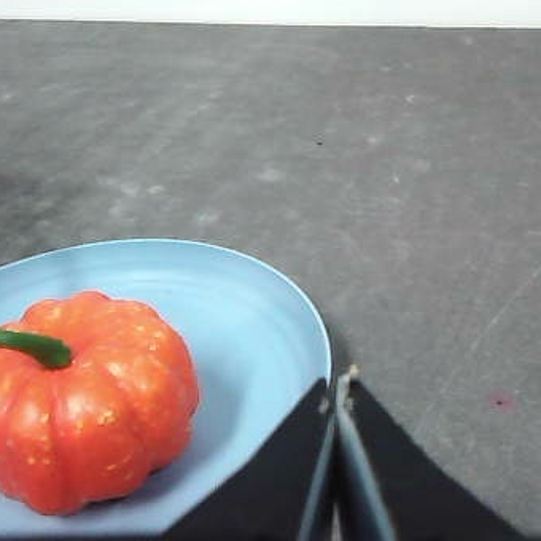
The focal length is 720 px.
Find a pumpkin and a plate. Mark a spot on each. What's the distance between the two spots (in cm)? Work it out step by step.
Pumpkin: pixel (81, 398), depth ≈ 23.6 cm
Plate: pixel (247, 311), depth ≈ 34.3 cm
Offset across the image ≈ 4.6 cm
Depth offset = 34.3 − 23.6 = 10.7 cm
Distance = √(offset across the image² + depth offset²) = √(4.6² + 10.7²) = 11.6 cm
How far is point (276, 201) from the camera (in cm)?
44.8
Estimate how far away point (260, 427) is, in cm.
29.0
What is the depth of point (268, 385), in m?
0.308
